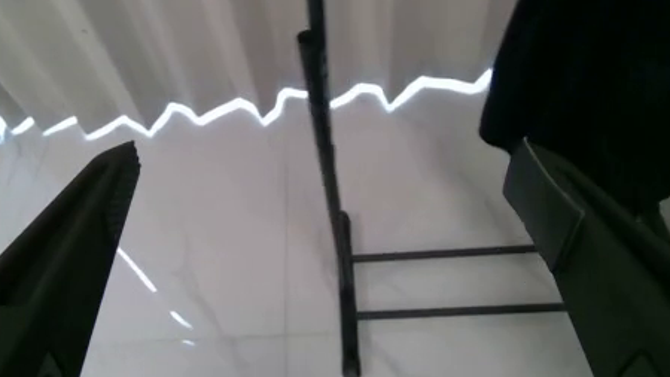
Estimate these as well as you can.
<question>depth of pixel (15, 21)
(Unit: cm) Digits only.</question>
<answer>117.4</answer>
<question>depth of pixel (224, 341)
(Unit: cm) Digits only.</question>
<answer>109.2</answer>
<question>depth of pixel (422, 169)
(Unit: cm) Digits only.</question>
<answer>133.8</answer>
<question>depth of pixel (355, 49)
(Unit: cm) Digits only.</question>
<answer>139.5</answer>
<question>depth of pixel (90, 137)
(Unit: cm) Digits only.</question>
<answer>143.7</answer>
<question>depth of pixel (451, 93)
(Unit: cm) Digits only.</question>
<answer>146.4</answer>
